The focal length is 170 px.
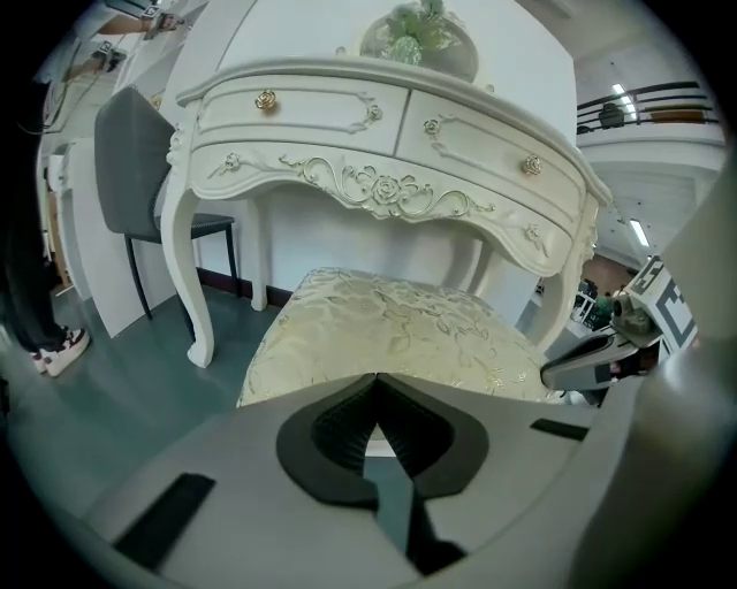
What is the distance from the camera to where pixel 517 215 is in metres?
0.215

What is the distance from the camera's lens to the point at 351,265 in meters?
0.725

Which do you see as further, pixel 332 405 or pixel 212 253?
pixel 212 253

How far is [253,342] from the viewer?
586 millimetres

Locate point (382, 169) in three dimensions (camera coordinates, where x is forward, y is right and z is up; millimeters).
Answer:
(218, 17, 175)

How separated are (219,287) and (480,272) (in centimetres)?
125.8

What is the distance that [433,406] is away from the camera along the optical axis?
2.50 inches

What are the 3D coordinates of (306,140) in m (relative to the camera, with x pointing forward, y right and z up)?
(0.200, -0.094, 0.223)

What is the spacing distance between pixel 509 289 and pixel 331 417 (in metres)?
0.997

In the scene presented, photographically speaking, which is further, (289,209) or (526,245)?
(289,209)

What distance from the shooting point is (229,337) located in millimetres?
562

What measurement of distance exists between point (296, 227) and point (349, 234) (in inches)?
8.77

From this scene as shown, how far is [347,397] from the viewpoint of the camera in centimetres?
7.5

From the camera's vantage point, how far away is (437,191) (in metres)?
0.224

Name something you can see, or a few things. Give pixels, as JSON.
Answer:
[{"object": "grey chair", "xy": [134, 174]}]

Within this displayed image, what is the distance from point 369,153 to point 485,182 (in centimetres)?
17.9

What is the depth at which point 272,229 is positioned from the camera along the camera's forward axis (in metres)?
0.660
